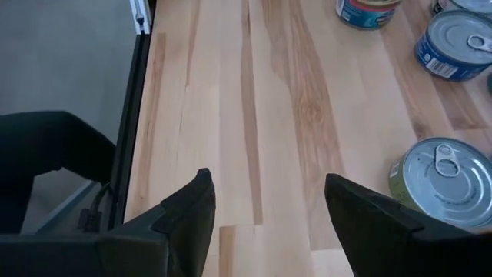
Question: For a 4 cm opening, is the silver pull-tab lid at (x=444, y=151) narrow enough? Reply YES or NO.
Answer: YES.

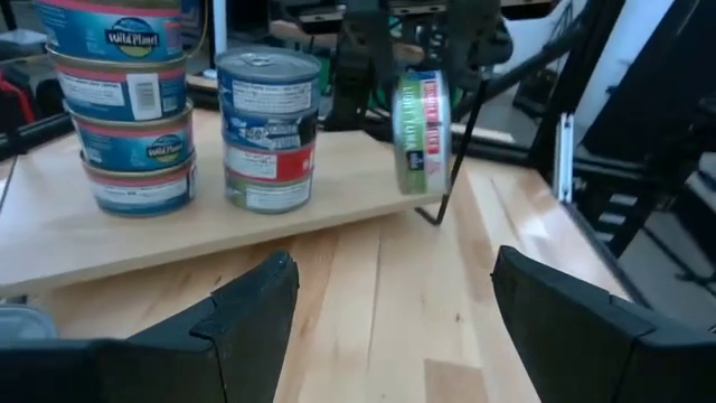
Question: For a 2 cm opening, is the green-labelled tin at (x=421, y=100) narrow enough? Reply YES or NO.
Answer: NO.

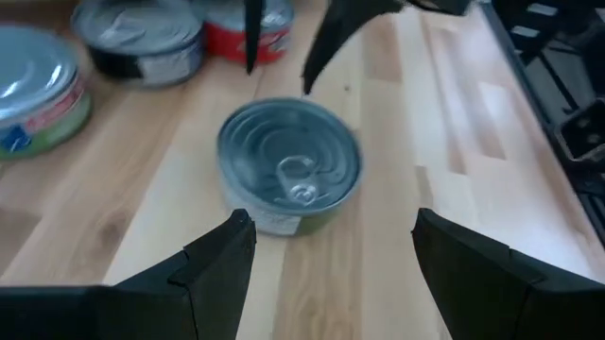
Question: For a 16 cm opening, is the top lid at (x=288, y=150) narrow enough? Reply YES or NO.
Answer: YES.

